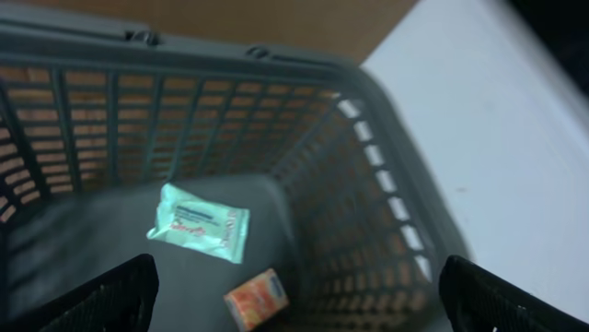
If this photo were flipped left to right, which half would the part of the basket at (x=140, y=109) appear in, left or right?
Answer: right
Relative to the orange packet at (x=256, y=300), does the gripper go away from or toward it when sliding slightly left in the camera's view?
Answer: toward
